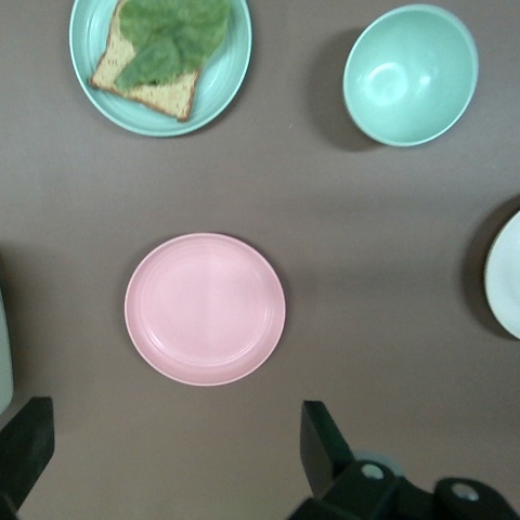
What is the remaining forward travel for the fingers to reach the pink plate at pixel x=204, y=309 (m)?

0.374 m

